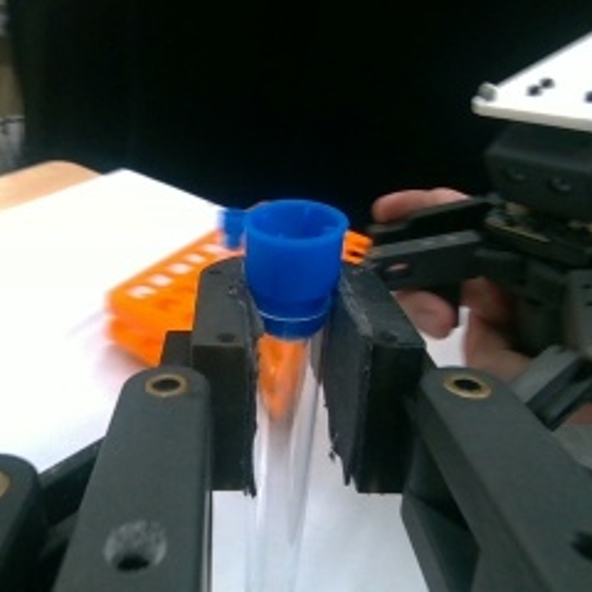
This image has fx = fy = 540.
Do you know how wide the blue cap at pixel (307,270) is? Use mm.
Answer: 17
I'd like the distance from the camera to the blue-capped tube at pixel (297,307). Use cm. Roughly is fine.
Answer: 10
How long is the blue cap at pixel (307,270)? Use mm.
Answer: 25
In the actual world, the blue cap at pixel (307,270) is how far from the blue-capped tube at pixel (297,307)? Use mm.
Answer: 7
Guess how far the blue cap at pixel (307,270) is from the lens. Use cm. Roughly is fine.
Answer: 9
